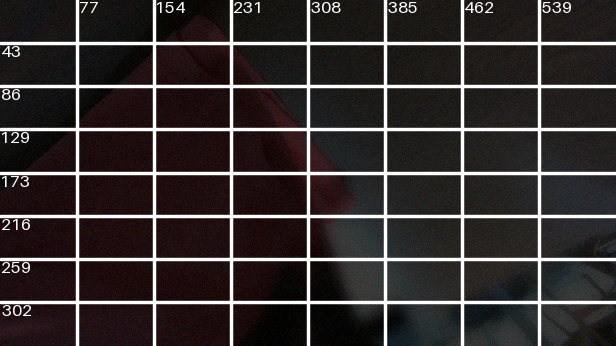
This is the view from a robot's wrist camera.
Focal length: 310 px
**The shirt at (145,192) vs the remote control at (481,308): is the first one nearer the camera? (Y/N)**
Y

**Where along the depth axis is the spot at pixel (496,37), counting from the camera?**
around 21.9 cm

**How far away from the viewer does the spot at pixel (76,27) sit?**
around 16.1 cm

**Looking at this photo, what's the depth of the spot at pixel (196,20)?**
around 16.9 cm

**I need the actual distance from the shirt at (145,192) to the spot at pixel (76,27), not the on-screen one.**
around 9.9 cm

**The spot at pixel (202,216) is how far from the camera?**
around 20.8 cm

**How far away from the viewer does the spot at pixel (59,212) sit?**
around 19.9 cm

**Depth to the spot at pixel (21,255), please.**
around 20.3 cm

